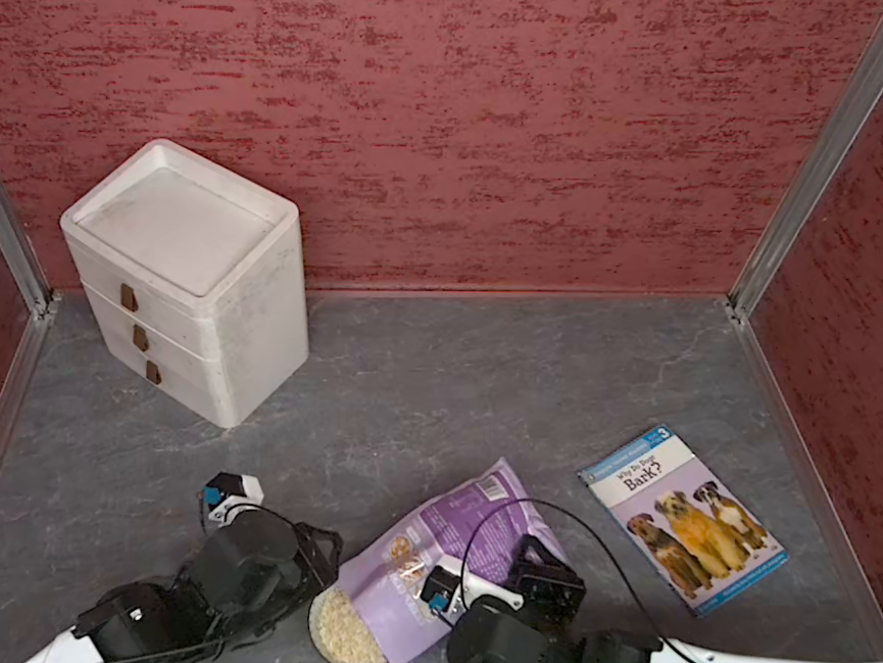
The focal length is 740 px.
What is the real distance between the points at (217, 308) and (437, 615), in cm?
43.2
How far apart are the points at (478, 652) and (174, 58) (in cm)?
79.0
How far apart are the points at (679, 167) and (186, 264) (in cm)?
71.9
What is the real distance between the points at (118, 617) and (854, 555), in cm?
96.4
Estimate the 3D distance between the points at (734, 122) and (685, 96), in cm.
8.9
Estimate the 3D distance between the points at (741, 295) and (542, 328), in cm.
35.4
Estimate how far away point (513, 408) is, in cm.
109.1
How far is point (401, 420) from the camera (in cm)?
108.2
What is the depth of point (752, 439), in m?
1.064
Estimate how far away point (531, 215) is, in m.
1.141
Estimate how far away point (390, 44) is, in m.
0.927
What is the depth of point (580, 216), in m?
1.145
